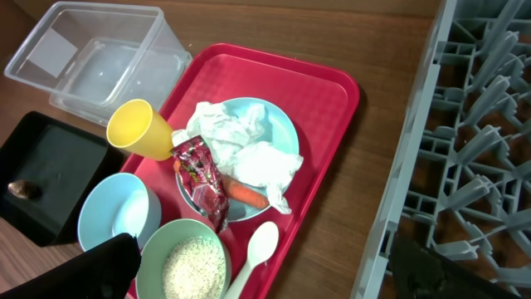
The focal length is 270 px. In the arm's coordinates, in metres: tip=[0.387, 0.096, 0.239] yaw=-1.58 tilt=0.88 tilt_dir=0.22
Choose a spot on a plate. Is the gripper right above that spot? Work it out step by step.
Plate: pixel (279, 135)
Spot straight below the gripper: (318, 262)
Offset right in the image ≈ -0.042 m
Offset up in the image ≈ 0.166 m
Image right, in the arm's axes = (cos(yaw), sin(yaw)) = (cos(-1.58), sin(-1.58)) = (-0.009, -1.000)
Image up, in the arm's axes = (-sin(yaw), cos(yaw)) = (1.000, -0.009)
Move = offset right × image right + offset up × image up = -0.042 × (-0.009, -1.000) + 0.166 × (1.000, -0.009) = (0.166, 0.041) m
New position = tip + move = (0.387, 0.096) + (0.166, 0.041) = (0.553, 0.137) m
Distance to move = √(0.166² + 0.041²) = 0.171 m
Lined up (within 0.02 m)? 0.171 ≥ 0.02, so no
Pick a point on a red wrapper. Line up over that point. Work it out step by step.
Red wrapper: pixel (200, 177)
Spot straight below the gripper: (318, 262)
Offset right in the image ≈ -0.144 m
Offset up in the image ≈ 0.104 m
Image right, in the arm's axes = (cos(yaw), sin(yaw)) = (cos(-1.58), sin(-1.58)) = (-0.009, -1.000)
Image up, in the arm's axes = (-sin(yaw), cos(yaw)) = (1.000, -0.009)
Move = offset right × image right + offset up × image up = -0.144 × (-0.009, -1.000) + 0.104 × (1.000, -0.009) = (0.105, 0.143) m
New position = tip + move = (0.387, 0.096) + (0.105, 0.143) = (0.492, 0.239) m
Distance to move = √(0.105² + 0.143²) = 0.177 m
Lined up to begin with (within 0.02 m)? 0.177 ≥ 0.02, so no
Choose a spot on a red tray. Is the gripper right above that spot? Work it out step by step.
Red tray: pixel (233, 71)
Spot straight below the gripper: (318, 262)
Offset right in the image ≈ -0.121 m
Offset up in the image ≈ 0.302 m
Image right, in the arm's axes = (cos(yaw), sin(yaw)) = (cos(-1.58), sin(-1.58)) = (-0.009, -1.000)
Image up, in the arm's axes = (-sin(yaw), cos(yaw)) = (1.000, -0.009)
Move = offset right × image right + offset up × image up = -0.121 × (-0.009, -1.000) + 0.302 × (1.000, -0.009) = (0.303, 0.118) m
New position = tip + move = (0.387, 0.096) + (0.303, 0.118) = (0.690, 0.214) m
Distance to move = √(0.303² + 0.118²) = 0.325 m
Lined up (within 0.02 m)? 0.325 ≥ 0.02, so no
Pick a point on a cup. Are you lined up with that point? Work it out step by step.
Cup: pixel (141, 119)
Spot straight below the gripper: (318, 262)
Offset right in the image ≈ -0.246 m
Offset up in the image ≈ 0.199 m
Image right, in the arm's axes = (cos(yaw), sin(yaw)) = (cos(-1.58), sin(-1.58)) = (-0.009, -1.000)
Image up, in the arm's axes = (-sin(yaw), cos(yaw)) = (1.000, -0.009)
Move = offset right × image right + offset up × image up = -0.246 × (-0.009, -1.000) + 0.199 × (1.000, -0.009) = (0.201, 0.244) m
New position = tip + move = (0.387, 0.096) + (0.201, 0.244) = (0.588, 0.340) m
Distance to move = √(0.201² + 0.244²) = 0.316 m
Lined up (within 0.02 m)? 0.316 ≥ 0.02, so no
